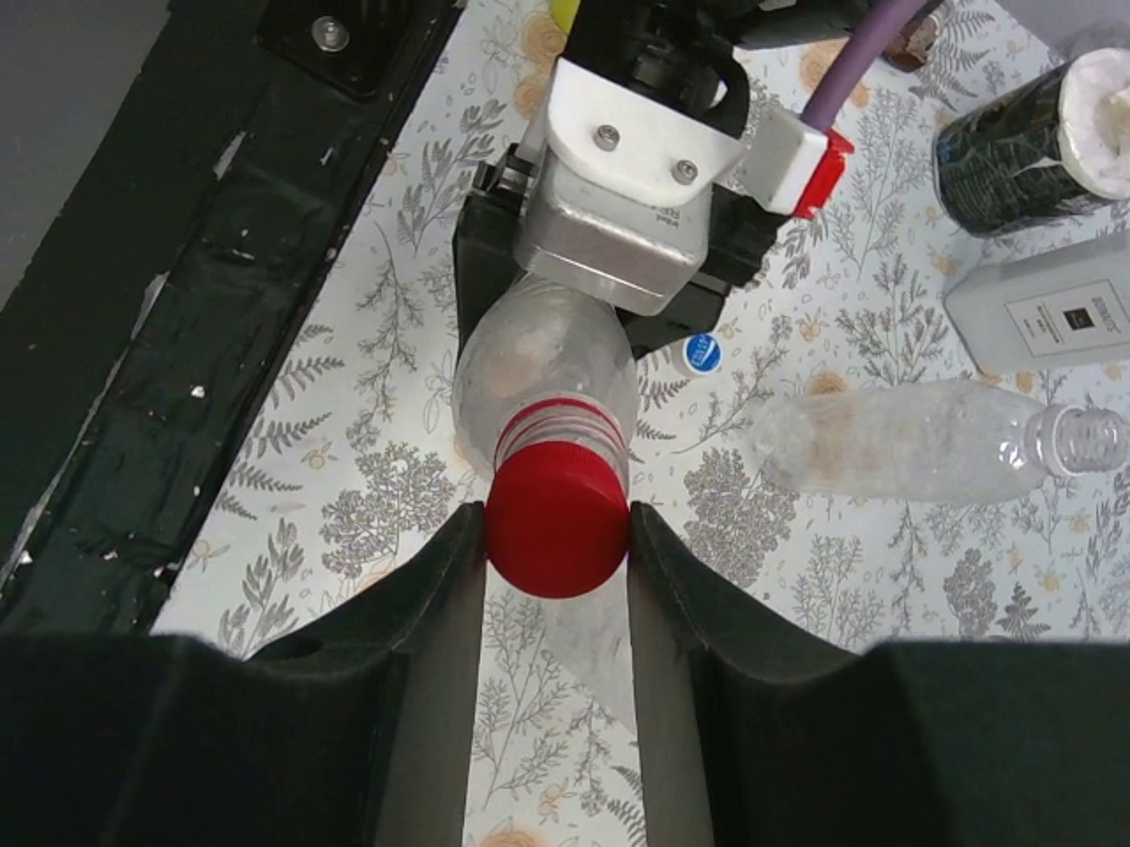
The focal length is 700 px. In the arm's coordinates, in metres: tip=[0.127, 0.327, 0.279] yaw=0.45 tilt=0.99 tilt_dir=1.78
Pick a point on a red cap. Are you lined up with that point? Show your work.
Red cap: at (560, 519)
Going straight down, the gripper lands at: (559, 520)
Error right in the image ≈ -0.002 m
Error up in the image ≈ 0.001 m
Image right, in the arm's axes = (cos(yaw), sin(yaw)) = (cos(0.45), sin(0.45)) = (0.900, 0.435)
Image up, in the arm's axes = (-sin(yaw), cos(yaw)) = (-0.435, 0.900)
Move = error right × image right + error up × image up = -0.002 × (0.900, 0.435) + 0.001 × (-0.435, 0.900) = (-0.002, 0.000) m
Goal = tip + move = (0.127, 0.327) + (-0.002, 0.000) = (0.125, 0.327) m
Distance to move = √((-0.002)² + 0.000²) = 0.002 m
Lined up (within 0.02 m)? 0.002 < 0.02, so yes
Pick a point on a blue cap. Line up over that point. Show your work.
Blue cap: at (705, 350)
Going straight down, the gripper lands at: (559, 520)
Error right in the image ≈ 0.183 m
Error up in the image ≈ 0.095 m
Image right, in the arm's axes = (cos(yaw), sin(yaw)) = (cos(0.45), sin(0.45)) = (0.900, 0.435)
Image up, in the arm's axes = (-sin(yaw), cos(yaw)) = (-0.435, 0.900)
Move = error right × image right + error up × image up = 0.183 × (0.900, 0.435) + 0.095 × (-0.435, 0.900) = (0.123, 0.165) m
Goal = tip + move = (0.127, 0.327) + (0.123, 0.165) = (0.250, 0.492) m
Distance to move = √(0.123² + 0.165²) = 0.206 m
Lined up before moving (within 0.02 m)? 0.206 ≥ 0.02, so no
